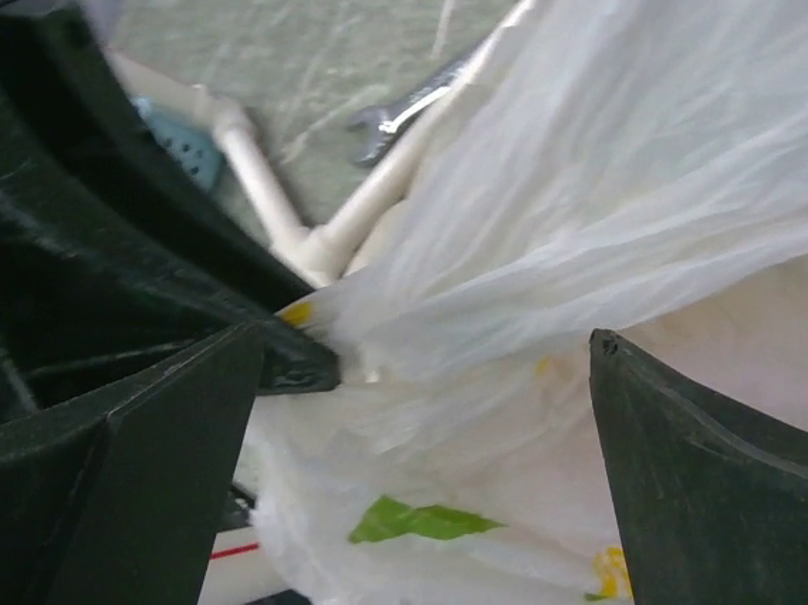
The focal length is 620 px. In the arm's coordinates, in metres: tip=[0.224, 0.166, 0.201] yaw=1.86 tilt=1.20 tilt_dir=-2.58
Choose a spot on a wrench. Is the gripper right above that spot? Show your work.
Wrench: at (385, 118)
Going straight down, the gripper lands at: (466, 346)
Gap right in the picture: about -0.173 m
Gap up in the picture: about 0.185 m
Picture right, in the arm's axes = (cos(yaw), sin(yaw)) = (cos(1.86), sin(1.86)) = (-0.285, 0.958)
Picture up, in the arm's axes = (-sin(yaw), cos(yaw)) = (-0.958, -0.285)
Move = gap right * picture right + gap up * picture up = -0.173 * (-0.285, 0.958) + 0.185 * (-0.958, -0.285) = (-0.128, -0.218) m
Goal = tip + move = (0.224, 0.166) + (-0.128, -0.218) = (0.096, -0.052) m
Distance to move = sqrt((-0.128)^2 + (-0.218)^2) = 0.253 m
Lined up (within 0.02 m)? 0.253 >= 0.02, so no
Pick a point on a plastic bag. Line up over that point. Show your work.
Plastic bag: at (727, 179)
Going straight down, the gripper lands at: (466, 346)
Gap right in the picture: about 0.066 m
Gap up in the picture: about 0.038 m
Picture right, in the arm's axes = (cos(yaw), sin(yaw)) = (cos(1.86), sin(1.86)) = (-0.285, 0.958)
Picture up, in the arm's axes = (-sin(yaw), cos(yaw)) = (-0.958, -0.285)
Move = gap right * picture right + gap up * picture up = 0.066 * (-0.285, 0.958) + 0.038 * (-0.958, -0.285) = (-0.055, 0.052) m
Goal = tip + move = (0.224, 0.166) + (-0.055, 0.052) = (0.169, 0.218) m
Distance to move = sqrt((-0.055)^2 + 0.052^2) = 0.076 m
Lined up to begin with (within 0.02 m)? 0.076 >= 0.02, so no
